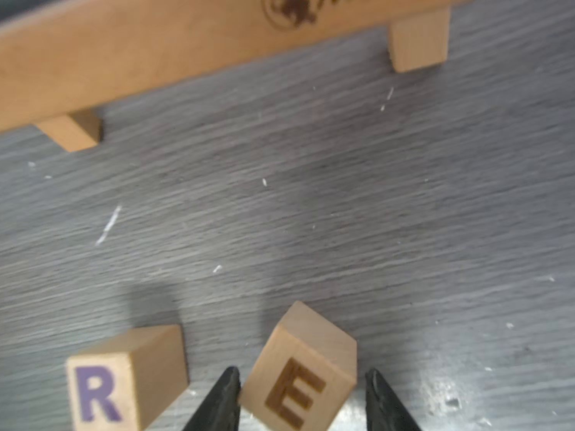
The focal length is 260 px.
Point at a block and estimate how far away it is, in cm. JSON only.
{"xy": [300, 383], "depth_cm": 8.0}
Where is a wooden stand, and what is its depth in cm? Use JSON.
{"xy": [418, 34], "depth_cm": 8.3}
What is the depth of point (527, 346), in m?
0.095
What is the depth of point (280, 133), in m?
0.112
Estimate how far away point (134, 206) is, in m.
0.128
